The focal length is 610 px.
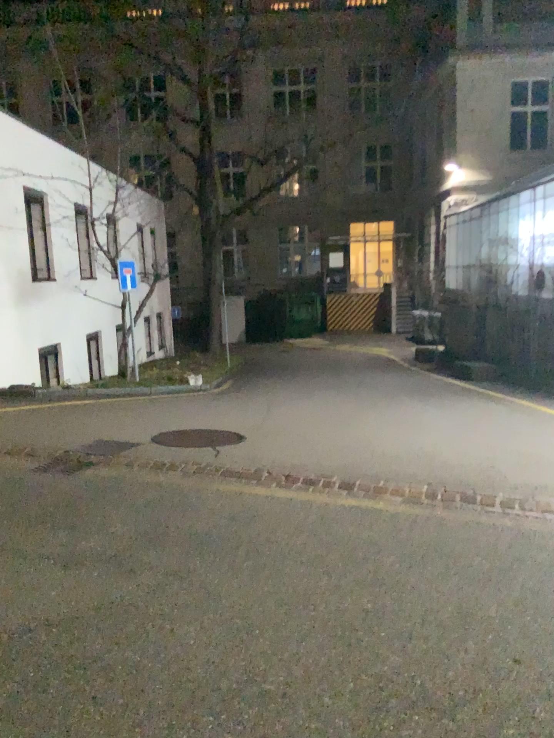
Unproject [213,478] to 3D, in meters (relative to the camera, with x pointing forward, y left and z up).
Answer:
(4.97, 0.51, -0.96)

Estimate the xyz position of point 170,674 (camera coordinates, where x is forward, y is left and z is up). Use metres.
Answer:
(2.52, 0.44, -1.30)

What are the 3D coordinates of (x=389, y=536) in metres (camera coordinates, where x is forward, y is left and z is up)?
(3.89, -0.73, -1.12)

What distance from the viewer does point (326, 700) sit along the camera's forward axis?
2.39 m

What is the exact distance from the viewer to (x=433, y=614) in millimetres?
2977

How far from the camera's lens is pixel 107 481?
191 inches

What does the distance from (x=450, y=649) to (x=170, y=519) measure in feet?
6.87

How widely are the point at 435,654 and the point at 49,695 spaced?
1.61 metres

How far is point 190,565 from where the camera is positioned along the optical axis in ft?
11.4

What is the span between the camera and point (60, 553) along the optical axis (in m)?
3.61

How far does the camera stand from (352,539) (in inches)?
152

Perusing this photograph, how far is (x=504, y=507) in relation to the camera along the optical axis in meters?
4.29

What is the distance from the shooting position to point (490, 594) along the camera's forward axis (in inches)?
125

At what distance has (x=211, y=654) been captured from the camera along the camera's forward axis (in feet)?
8.69

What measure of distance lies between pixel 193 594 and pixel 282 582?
48 cm

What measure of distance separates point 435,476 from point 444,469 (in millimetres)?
146
